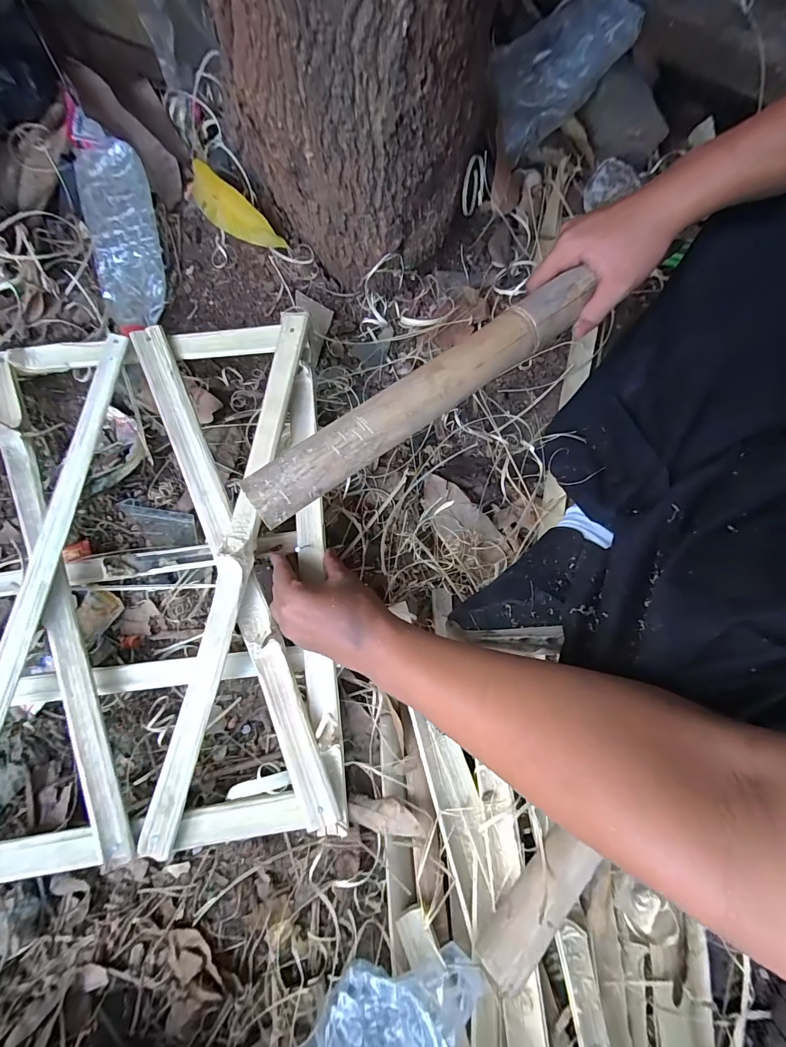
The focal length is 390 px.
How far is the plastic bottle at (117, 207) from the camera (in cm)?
44.0
